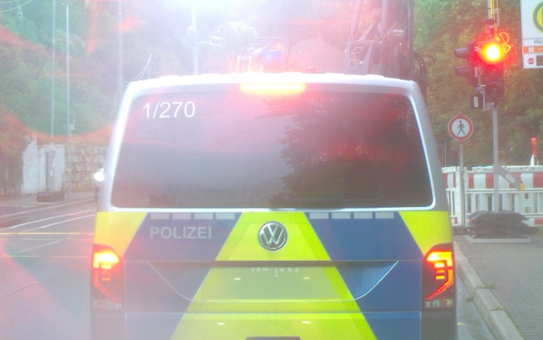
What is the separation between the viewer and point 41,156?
4712 centimetres

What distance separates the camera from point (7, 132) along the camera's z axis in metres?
43.0

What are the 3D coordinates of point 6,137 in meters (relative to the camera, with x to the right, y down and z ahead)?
(-7.65, -0.93, 42.99)

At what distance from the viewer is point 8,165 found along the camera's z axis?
43.2m

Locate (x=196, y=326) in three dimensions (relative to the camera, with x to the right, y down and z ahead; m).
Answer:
(-0.35, 0.73, 6.98)

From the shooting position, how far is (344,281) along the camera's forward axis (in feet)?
23.0

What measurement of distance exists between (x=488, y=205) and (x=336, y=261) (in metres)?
19.6

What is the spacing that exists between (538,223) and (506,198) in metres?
1.66

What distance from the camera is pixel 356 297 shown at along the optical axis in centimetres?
699

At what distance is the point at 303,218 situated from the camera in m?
6.98

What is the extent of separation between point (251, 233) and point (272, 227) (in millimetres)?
101

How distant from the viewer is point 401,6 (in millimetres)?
57842

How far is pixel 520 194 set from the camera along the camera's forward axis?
2415 centimetres

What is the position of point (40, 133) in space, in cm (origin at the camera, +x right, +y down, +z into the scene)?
(-721, -112, 4652)

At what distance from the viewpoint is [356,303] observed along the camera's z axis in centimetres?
699
